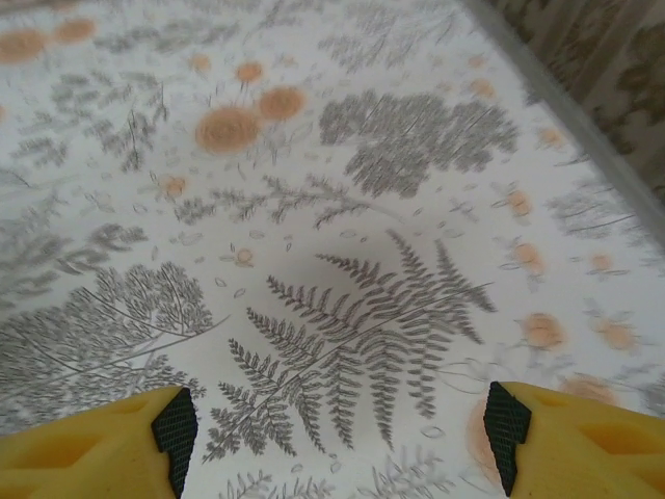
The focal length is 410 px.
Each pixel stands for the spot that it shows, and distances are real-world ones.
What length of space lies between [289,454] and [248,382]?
3.8cm

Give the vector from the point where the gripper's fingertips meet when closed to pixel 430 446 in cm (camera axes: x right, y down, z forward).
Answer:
(4.2, 5.4, 8.9)

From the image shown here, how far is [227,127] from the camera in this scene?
0.265 metres

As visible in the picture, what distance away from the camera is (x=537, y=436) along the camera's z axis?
72 mm

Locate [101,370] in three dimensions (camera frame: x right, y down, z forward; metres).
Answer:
(-0.113, 0.059, 0.194)

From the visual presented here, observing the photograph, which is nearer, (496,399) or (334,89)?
(496,399)

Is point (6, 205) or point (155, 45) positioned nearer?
point (6, 205)

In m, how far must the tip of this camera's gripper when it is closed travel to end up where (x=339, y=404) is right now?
0.103

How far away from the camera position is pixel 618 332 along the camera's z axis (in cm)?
20.9

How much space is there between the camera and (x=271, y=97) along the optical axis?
0.279 m

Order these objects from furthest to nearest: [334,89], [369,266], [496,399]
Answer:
[334,89] → [369,266] → [496,399]

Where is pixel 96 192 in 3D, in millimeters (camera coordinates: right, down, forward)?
(-143, -34, 240)

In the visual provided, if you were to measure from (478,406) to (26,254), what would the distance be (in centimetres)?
25.0

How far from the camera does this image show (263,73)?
0.949 feet

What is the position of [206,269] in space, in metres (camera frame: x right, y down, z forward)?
(-0.070, 0.011, 0.219)

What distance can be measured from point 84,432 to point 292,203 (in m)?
0.181

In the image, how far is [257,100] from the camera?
0.910 ft

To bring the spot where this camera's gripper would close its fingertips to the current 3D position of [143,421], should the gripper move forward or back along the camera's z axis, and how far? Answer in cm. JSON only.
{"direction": "back", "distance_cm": 2.0}

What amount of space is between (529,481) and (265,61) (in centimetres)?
29.8

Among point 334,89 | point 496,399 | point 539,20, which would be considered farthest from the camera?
point 539,20

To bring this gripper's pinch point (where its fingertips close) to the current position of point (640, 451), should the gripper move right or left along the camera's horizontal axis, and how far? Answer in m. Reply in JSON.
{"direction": "right", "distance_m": 0.049}

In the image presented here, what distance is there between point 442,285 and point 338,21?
230 millimetres

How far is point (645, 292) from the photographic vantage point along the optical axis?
21.9 centimetres

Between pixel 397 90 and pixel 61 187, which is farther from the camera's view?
pixel 397 90

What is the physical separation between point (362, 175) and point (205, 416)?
0.519 feet

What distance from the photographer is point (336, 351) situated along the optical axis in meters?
0.201

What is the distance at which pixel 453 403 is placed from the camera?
191mm
